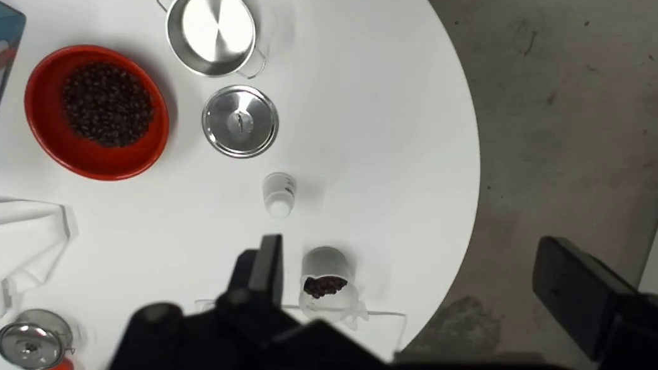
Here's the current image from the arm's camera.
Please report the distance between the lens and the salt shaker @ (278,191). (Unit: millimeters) 599 mm
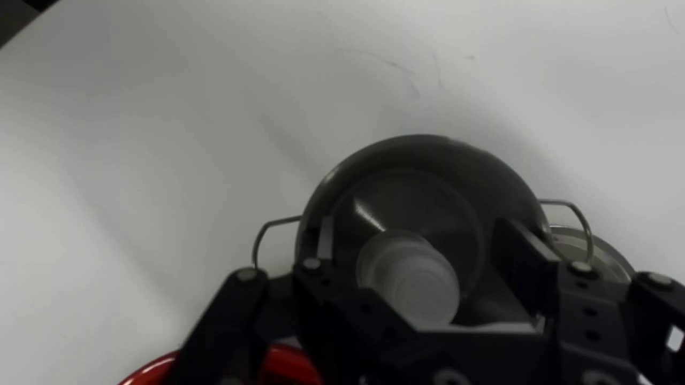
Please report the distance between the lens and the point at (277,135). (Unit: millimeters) 229 mm
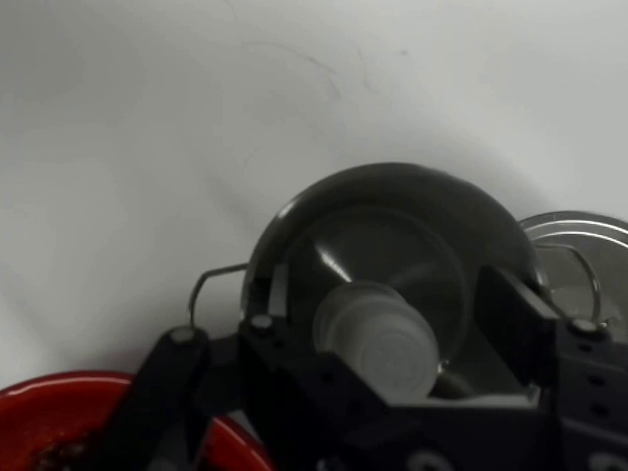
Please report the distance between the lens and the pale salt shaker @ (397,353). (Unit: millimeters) 139 mm
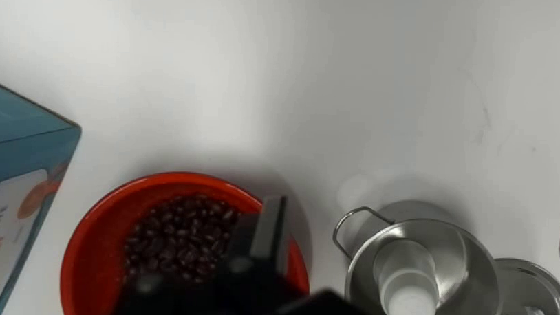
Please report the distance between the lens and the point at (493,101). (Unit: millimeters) 345 mm
